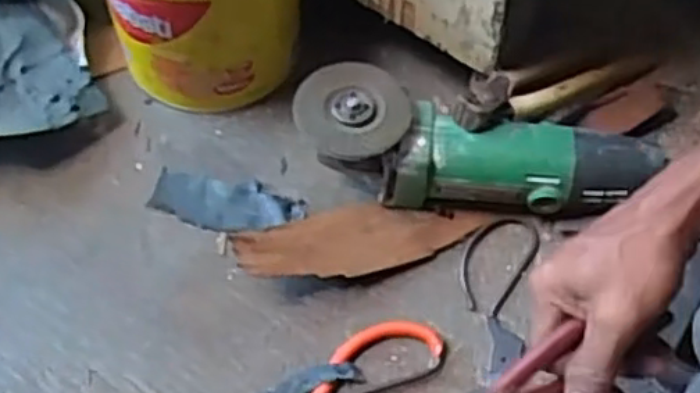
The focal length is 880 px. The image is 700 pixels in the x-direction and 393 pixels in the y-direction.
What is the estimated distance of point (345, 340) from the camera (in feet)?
1.98

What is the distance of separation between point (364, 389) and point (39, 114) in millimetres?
321

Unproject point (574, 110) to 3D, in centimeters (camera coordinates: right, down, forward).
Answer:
(17.8, -6.8, 69.5)

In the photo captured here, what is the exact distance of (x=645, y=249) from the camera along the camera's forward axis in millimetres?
475

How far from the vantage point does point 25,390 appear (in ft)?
1.94

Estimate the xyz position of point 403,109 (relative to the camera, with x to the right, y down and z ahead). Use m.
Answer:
(0.037, -0.061, 0.611)

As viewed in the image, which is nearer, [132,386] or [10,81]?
[132,386]

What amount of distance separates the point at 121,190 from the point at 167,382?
0.16 meters

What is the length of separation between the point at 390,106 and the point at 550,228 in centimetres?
15.5

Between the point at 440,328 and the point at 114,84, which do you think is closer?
the point at 440,328

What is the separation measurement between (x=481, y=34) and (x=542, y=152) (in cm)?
9.5

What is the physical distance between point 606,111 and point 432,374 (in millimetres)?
254

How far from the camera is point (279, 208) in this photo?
658 mm

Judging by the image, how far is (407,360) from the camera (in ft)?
1.97

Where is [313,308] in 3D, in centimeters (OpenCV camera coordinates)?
(-2.6, 8.0, 62.4)

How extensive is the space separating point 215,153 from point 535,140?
246 millimetres

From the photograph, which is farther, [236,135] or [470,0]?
[236,135]

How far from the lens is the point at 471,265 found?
2.095 ft

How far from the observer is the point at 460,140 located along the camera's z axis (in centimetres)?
62.1

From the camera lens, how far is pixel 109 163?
2.248 feet

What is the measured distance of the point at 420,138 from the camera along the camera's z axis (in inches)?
24.45
